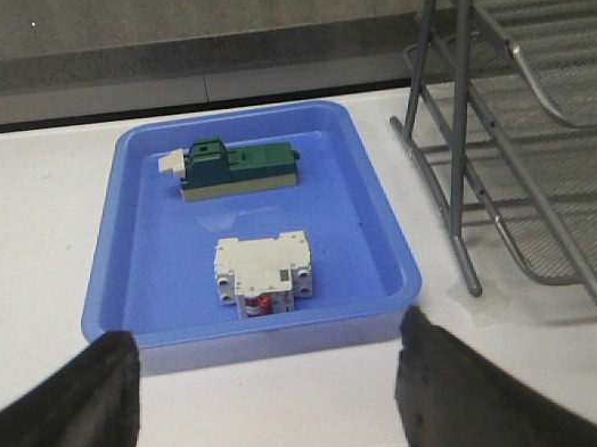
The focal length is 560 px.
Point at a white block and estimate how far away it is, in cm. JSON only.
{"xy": [264, 274], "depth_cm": 42.8}
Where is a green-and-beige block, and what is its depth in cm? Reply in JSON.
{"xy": [238, 170], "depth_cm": 54.6}
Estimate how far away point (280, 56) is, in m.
0.656
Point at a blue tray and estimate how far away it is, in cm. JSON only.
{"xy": [147, 316], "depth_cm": 45.3}
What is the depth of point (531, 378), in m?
0.385
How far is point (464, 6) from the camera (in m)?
0.384
